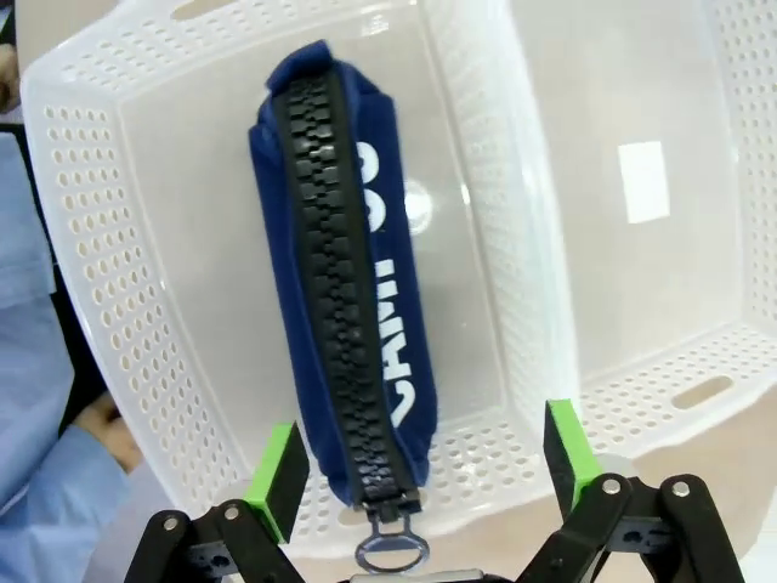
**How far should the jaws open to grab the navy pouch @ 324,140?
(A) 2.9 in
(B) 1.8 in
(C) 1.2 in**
A

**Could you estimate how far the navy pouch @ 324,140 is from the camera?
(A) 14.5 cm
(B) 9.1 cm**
A

